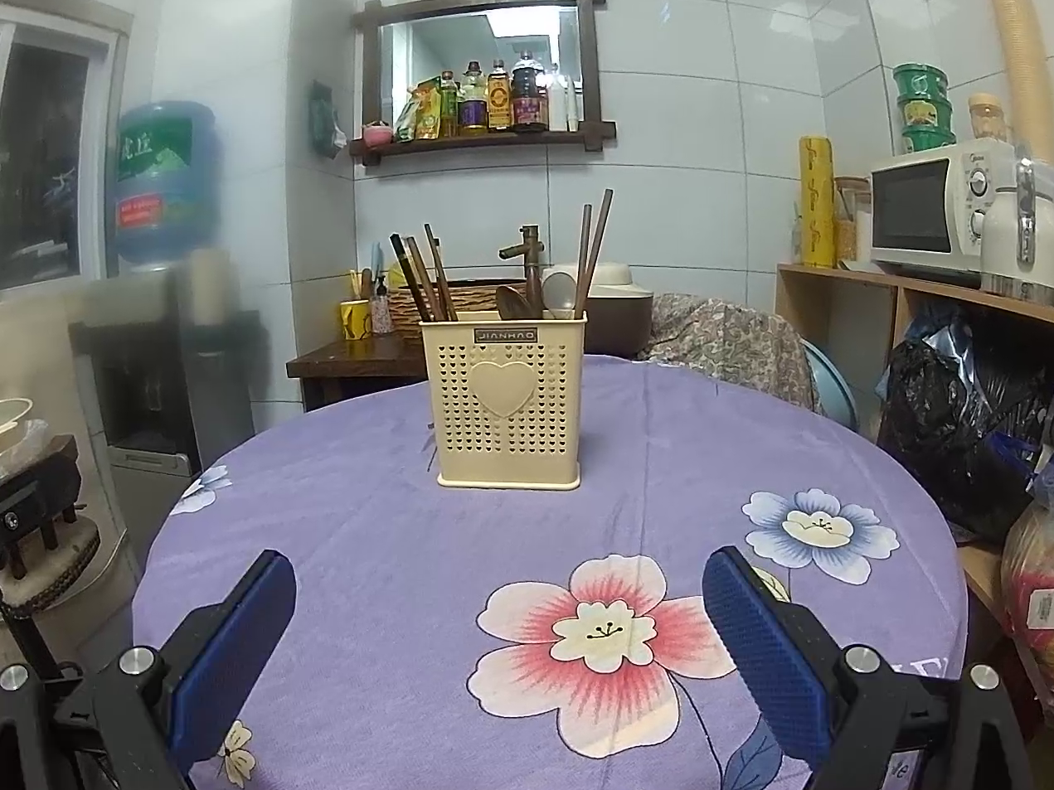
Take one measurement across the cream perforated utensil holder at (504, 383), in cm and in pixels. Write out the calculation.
True span ≈ 13.0 cm
Opposite edges: (430, 397), (580, 402)
Span in the image = √((580 − 430)² + (402 − 397)²) = 150 px
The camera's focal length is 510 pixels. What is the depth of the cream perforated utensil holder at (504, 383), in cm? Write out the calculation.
Depth = focal length × true span ÷ span in the image = 510 × 13.0 ÷ 150 = 44.2 cm
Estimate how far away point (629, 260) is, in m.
1.40
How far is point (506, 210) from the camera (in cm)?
140.4
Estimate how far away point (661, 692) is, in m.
0.23
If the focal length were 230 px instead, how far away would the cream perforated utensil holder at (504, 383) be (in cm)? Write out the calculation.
Depth = focal length × true span ÷ span in the image = 230 × 13.0 ÷ 150 = 19.9 cm
